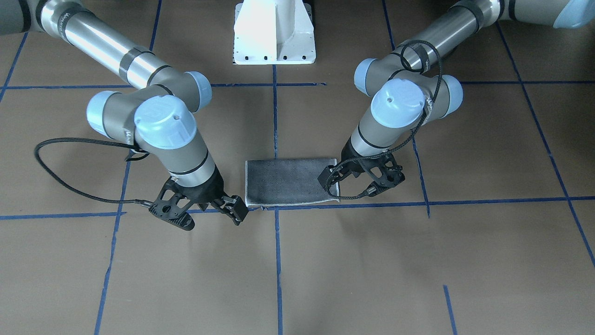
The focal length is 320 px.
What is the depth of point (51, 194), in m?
0.824
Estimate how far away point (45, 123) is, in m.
0.908
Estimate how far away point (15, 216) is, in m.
0.795
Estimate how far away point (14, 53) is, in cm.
99.4
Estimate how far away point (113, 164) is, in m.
0.857
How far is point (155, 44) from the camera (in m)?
1.038
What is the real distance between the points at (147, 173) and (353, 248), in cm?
57.5
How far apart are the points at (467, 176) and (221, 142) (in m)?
0.696
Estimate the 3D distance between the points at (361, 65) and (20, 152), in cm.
92.1
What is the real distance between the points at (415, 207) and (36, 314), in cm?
92.8
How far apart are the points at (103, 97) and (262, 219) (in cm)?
44.8
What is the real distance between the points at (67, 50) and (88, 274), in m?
0.717
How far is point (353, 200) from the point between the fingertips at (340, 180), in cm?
9.2
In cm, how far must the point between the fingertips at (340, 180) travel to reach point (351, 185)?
9.4
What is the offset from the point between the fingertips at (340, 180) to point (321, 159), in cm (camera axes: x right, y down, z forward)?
-3.9, -5.6, 9.0
